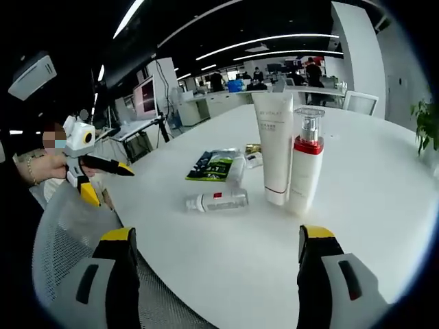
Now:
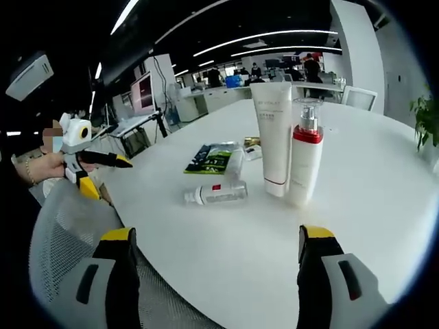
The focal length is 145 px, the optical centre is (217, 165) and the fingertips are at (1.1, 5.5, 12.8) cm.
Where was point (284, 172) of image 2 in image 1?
[284, 181]
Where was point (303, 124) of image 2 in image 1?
[304, 135]
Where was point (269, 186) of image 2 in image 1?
[269, 194]
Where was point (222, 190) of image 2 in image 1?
[223, 198]
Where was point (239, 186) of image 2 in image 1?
[240, 195]
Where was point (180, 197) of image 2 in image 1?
[182, 204]
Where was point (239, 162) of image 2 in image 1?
[240, 169]
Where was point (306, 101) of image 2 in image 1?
[307, 112]
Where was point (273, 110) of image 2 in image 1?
[274, 121]
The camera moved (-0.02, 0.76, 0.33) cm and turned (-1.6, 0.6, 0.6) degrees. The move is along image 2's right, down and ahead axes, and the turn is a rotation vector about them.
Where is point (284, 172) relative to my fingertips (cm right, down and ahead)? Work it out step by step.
Match in image 1: (284, 181)
Lens distortion: small
Corrected for the turn = (284, 181) rotated by (1.6, -0.6, -0.6) degrees = (282, 176)
Disparity in y = 176 - 172 = 4 px, too small to triangulate
Depth by eye: about 20.8 cm
Right of the camera: about 10.3 cm
Down from the camera: about 1.1 cm
Offset = (right, down, depth) - fingertips = (10.3, 1.1, 20.8) - (1.1, 5.5, 12.8) = (9.2, -4.4, 8.0) cm
If I closed now, would that point be between the fingertips? no
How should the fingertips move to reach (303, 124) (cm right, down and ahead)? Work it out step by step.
Match in image 1: (304, 135)
Lens distortion: too large to triangulate
Depth by eye: about 14.8 cm
Right of the camera: about 10.4 cm
Down from the camera: about -4.9 cm
Offset = (right, down, depth) - fingertips = (10.4, -4.9, 14.8) - (1.1, 5.5, 12.8) = (9.3, -10.4, 2.0) cm
If I closed now, would that point be between the fingertips? no
